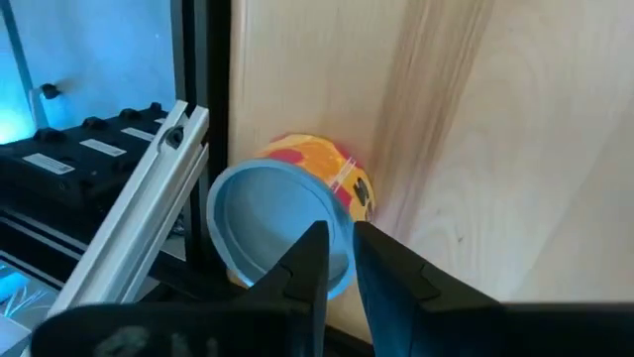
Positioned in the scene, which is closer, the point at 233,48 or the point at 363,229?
the point at 363,229

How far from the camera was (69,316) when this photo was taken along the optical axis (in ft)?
0.109

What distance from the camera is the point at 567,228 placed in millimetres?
115

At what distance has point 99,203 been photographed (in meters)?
0.253

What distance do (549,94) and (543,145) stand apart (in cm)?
1.7

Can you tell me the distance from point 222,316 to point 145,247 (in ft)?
0.429

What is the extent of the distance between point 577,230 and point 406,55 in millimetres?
88

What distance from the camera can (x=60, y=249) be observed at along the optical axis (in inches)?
9.32

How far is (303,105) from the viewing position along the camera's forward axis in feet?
0.453

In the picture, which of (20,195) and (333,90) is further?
(20,195)

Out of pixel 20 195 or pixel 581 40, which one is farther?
pixel 20 195

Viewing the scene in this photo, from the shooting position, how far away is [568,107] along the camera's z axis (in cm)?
10.1

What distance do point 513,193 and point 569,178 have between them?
0.017 m

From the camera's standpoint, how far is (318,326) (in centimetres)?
6.5

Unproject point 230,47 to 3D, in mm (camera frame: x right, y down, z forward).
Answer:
(-38, -57, 141)

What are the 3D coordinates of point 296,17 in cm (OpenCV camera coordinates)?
(-0.8, -6.2, 12.4)

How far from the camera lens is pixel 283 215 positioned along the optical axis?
0.429 feet

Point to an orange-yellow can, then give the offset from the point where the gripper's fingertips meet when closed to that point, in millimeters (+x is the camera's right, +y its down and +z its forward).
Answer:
[296, 214], offset (-18, -3, 19)
